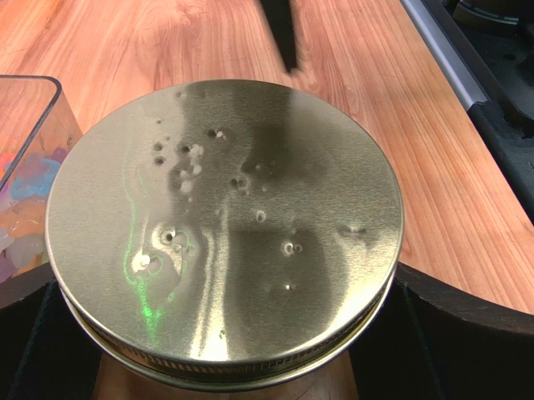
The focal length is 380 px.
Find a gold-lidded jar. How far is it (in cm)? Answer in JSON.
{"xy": [218, 206], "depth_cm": 8.5}
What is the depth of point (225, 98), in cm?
10.7
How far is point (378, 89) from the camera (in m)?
0.211
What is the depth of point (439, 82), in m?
0.211
